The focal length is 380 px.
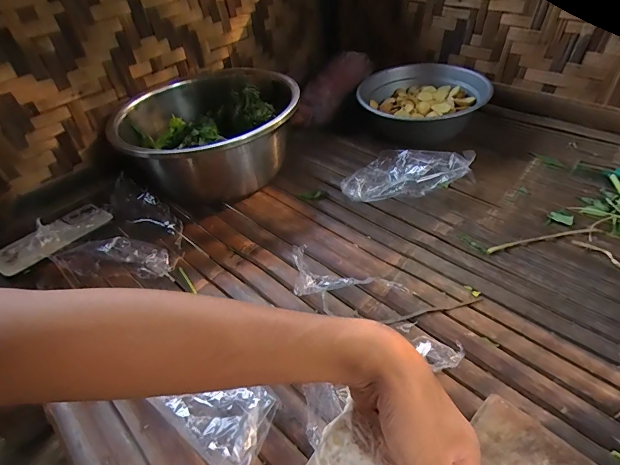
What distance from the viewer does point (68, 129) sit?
0.641 metres

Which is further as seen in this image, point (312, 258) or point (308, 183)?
point (308, 183)

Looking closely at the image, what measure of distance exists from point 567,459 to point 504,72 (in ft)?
2.243

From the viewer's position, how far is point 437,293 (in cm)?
45.6

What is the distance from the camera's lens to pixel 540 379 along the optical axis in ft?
1.207

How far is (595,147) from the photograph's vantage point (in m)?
0.657

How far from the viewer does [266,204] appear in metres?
0.612

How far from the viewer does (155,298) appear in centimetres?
21.4

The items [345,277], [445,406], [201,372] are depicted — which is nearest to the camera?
[201,372]

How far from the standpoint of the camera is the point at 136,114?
0.671 meters

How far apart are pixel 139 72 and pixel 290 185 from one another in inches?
13.49

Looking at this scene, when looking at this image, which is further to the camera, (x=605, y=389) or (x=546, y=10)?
(x=546, y=10)

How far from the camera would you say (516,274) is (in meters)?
0.467

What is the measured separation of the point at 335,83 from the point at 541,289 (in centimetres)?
51.6

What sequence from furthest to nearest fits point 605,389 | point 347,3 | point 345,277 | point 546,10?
point 347,3, point 546,10, point 345,277, point 605,389

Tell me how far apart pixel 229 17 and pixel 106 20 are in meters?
0.246

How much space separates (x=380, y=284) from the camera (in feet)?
1.511

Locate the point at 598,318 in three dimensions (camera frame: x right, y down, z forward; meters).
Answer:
(0.322, 0.096, 0.419)

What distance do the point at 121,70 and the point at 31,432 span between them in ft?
2.626

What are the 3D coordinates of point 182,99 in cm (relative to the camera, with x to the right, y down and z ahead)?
(-23.6, -24.7, 69.7)

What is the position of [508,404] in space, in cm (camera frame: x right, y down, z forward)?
(17.2, 14.8, 32.4)

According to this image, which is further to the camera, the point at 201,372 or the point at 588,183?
the point at 588,183

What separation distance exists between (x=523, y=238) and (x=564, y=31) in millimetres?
405
